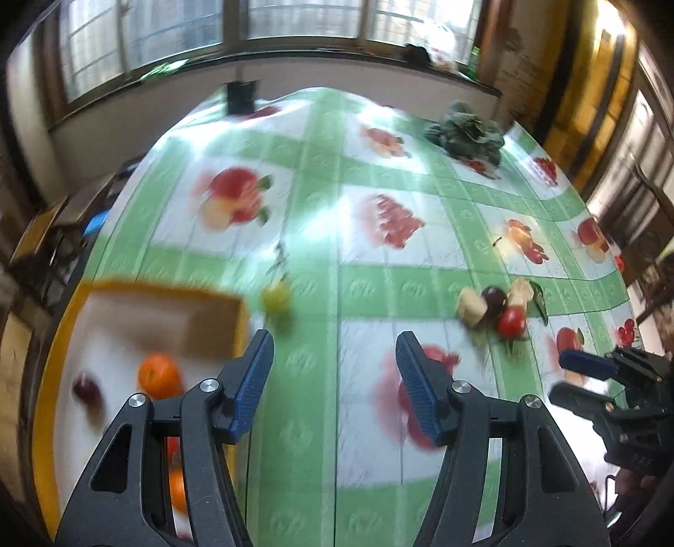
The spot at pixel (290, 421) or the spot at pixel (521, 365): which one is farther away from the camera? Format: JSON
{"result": "spot at pixel (521, 365)"}
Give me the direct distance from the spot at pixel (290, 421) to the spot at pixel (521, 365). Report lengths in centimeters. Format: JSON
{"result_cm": 21.7}
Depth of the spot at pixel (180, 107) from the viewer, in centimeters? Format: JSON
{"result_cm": 92.8}
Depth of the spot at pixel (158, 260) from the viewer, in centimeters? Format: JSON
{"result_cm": 21.9}
